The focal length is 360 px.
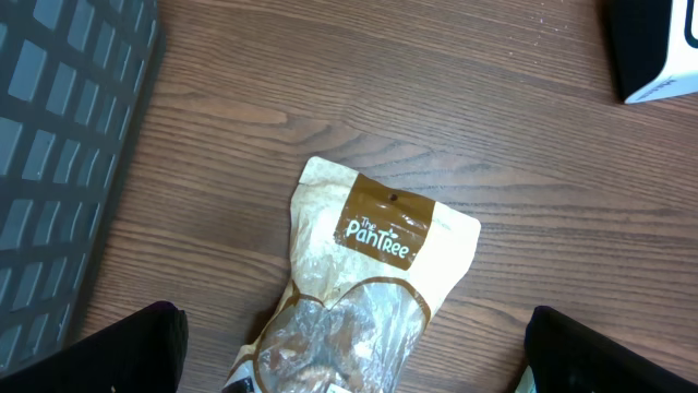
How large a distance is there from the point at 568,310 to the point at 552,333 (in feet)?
0.927

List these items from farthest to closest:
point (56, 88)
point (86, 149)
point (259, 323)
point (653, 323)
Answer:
point (653, 323) > point (259, 323) > point (86, 149) > point (56, 88)

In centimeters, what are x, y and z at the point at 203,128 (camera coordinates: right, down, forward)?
(-12.6, -5.9, 30.4)

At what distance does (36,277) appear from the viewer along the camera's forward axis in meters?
0.200

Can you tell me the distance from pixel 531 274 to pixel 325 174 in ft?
0.669

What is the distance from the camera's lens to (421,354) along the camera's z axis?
0.304 m

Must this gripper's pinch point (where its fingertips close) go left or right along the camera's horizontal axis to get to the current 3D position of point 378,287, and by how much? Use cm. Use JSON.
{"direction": "right", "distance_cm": 2.3}

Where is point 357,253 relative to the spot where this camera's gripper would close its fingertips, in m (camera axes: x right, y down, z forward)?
(0.006, 0.010, 0.179)

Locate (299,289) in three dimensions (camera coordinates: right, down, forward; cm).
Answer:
(-3.9, 7.1, 27.1)

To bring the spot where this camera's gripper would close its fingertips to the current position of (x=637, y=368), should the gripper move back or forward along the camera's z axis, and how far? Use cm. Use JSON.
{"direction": "back", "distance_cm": 3.3}

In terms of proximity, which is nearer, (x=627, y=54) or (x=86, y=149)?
(x=86, y=149)

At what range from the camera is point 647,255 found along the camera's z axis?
1.061ft

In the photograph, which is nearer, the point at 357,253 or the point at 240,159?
the point at 357,253

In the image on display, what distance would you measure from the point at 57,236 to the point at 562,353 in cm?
25.7

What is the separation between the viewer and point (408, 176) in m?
0.314

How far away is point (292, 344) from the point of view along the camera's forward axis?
0.272 metres

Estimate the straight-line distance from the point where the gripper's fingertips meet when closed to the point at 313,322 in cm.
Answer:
18.8

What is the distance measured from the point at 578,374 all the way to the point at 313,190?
0.228m

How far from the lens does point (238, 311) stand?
0.972 feet

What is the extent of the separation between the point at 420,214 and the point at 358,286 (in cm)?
7.5

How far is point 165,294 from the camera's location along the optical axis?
0.962ft

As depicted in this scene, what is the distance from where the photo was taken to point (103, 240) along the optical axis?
0.281 m

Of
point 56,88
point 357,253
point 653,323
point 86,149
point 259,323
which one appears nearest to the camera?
point 56,88

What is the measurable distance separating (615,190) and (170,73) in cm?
41.6

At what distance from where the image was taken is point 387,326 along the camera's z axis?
272 mm

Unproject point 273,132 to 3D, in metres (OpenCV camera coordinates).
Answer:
(-0.067, -0.056, 0.308)

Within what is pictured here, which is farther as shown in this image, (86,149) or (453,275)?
(453,275)
